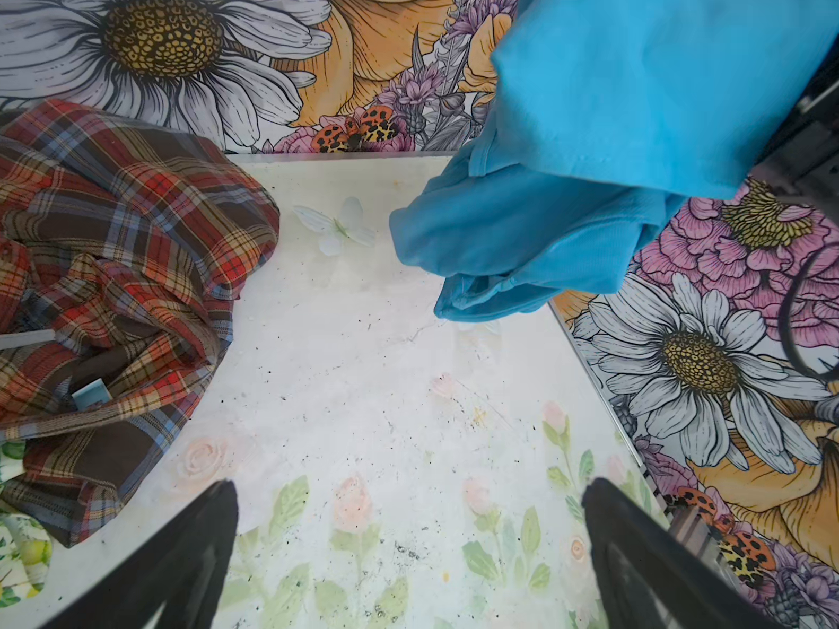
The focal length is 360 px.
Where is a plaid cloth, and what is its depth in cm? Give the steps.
Pixel: (102, 232)
Opposite edges: (97, 111), (97, 529)
Size in pixels = 529 - 111 = 418 px
Physical size: about 35.9 cm
Depth = focal length * physical size / size in pixels = 360 * 35.9 / 418 = 30.9 cm
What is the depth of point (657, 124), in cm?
15.7
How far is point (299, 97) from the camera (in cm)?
47.5
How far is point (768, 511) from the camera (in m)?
0.532
